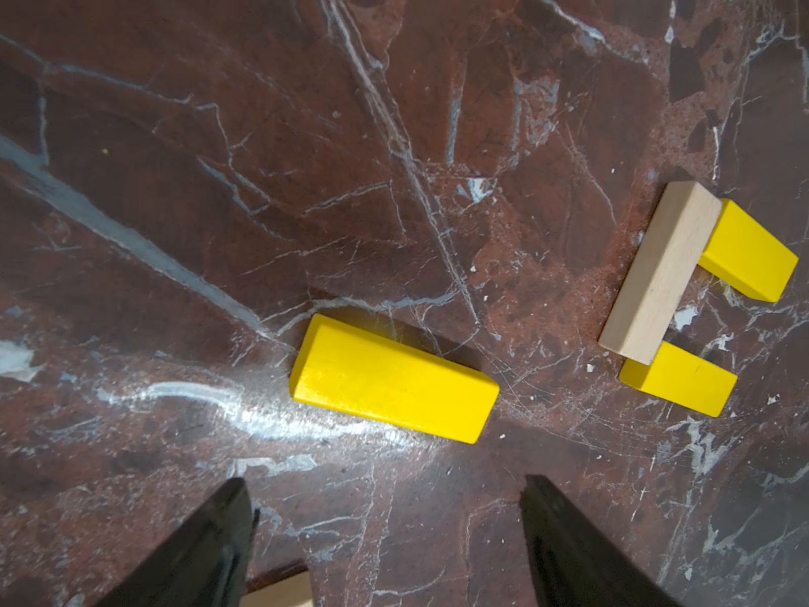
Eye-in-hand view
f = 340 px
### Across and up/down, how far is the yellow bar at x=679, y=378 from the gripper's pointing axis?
right 17.6 cm and down 4.2 cm

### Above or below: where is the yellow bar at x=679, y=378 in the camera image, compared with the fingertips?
above

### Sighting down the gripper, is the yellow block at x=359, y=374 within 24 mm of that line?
yes

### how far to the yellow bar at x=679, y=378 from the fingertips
20.6 cm

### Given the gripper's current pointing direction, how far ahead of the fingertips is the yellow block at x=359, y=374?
4.4 cm

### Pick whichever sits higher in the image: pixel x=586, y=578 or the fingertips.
the fingertips

